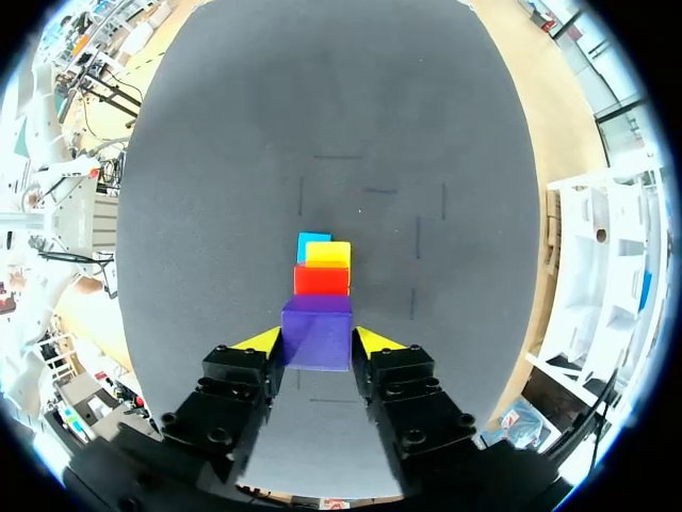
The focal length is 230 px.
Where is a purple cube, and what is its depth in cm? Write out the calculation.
Location: (315, 320)
Edges: (281, 333), (351, 333)
Size in pixels = 351 − 281 = 70 px
True size ≈ 3.3 cm
Depth = focal length × true size ÷ size in pixels = 230 × 3.3 ÷ 70 = 10.8 cm
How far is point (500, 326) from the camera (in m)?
0.226
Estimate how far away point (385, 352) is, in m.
0.085
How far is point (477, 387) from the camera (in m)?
0.231
